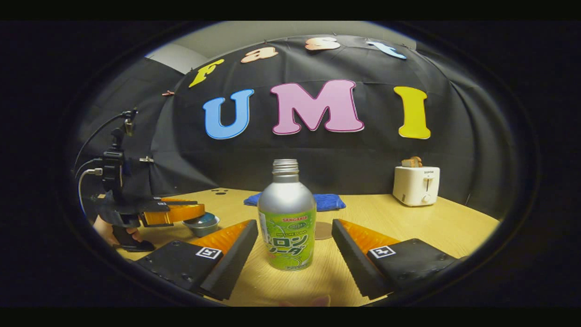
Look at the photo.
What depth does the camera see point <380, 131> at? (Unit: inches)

That's 20.3 inches.

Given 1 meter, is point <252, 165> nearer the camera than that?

Yes.

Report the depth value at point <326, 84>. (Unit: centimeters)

Its depth is about 54.1 centimeters.

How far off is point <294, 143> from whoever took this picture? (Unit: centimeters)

61.1 centimeters, roughly.

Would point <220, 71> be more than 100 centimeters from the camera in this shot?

No.

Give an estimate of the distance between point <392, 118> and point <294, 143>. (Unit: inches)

They're about 17.5 inches apart.

